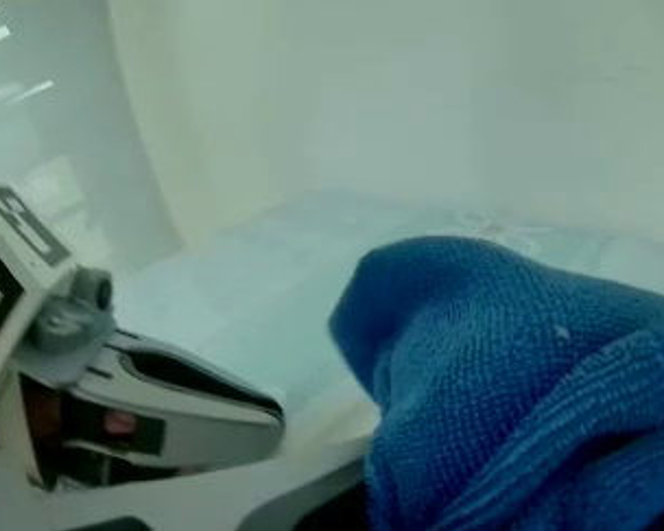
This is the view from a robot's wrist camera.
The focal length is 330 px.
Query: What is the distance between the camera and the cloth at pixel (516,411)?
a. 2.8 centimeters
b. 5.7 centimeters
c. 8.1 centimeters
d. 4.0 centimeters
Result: b. 5.7 centimeters
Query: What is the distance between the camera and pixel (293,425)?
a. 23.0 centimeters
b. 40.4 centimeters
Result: a. 23.0 centimeters
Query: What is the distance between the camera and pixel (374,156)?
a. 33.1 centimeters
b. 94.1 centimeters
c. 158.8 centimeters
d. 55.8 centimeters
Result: d. 55.8 centimeters
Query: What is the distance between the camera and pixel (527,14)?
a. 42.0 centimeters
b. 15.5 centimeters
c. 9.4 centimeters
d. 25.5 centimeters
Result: d. 25.5 centimeters
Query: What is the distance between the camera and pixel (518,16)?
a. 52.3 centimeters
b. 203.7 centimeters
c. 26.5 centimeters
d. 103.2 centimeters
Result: c. 26.5 centimeters
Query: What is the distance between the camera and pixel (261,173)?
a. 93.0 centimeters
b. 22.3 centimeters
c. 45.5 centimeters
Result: a. 93.0 centimeters
